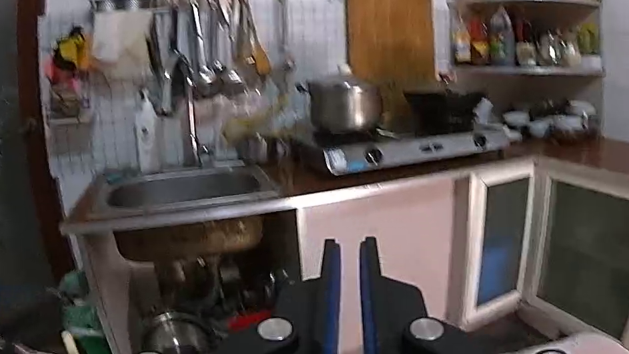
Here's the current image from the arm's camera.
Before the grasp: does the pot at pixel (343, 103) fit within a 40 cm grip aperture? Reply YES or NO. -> YES.
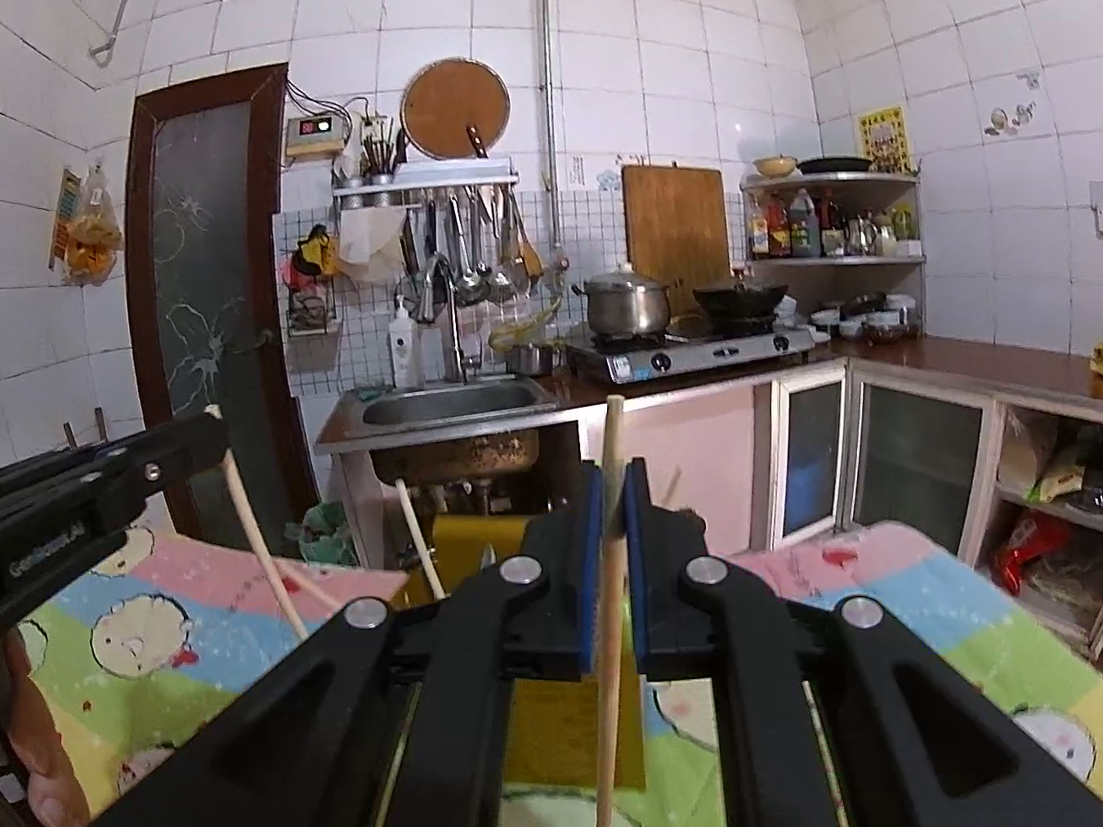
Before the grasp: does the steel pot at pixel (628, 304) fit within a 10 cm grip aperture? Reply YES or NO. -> NO.
